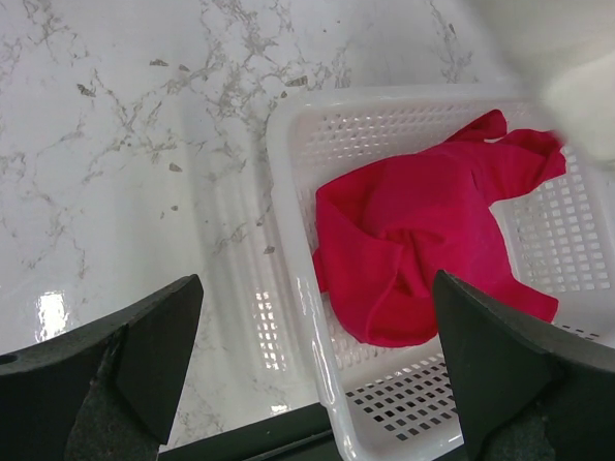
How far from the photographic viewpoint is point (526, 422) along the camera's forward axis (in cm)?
8.1

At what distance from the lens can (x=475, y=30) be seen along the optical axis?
0.514 meters

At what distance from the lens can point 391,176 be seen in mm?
337

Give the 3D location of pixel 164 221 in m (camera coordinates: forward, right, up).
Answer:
(0.327, -0.114, 0.007)

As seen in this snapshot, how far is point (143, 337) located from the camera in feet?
0.336

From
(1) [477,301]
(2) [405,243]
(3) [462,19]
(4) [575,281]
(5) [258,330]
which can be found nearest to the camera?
(1) [477,301]

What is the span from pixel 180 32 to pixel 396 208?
0.243 meters

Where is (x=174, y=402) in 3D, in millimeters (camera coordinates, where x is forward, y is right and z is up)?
(124, -41, -53)

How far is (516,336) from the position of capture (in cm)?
8.6

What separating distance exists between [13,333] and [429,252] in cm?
30.0

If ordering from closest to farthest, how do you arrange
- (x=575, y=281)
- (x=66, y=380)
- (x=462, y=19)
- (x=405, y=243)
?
(x=66, y=380) → (x=405, y=243) → (x=575, y=281) → (x=462, y=19)

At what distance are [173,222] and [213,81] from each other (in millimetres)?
133

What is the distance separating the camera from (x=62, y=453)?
0.240 ft

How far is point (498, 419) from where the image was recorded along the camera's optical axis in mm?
94

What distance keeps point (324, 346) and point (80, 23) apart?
31.3cm

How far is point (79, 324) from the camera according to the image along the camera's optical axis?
0.962ft

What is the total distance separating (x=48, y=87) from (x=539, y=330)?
0.356 metres

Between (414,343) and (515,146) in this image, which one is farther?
(515,146)

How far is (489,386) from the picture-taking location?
99 millimetres

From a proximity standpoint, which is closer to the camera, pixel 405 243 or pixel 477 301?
pixel 477 301

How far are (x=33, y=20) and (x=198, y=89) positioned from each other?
5.00 inches

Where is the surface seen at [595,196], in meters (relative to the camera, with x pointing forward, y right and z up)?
(0.397, 0.292, 0.034)
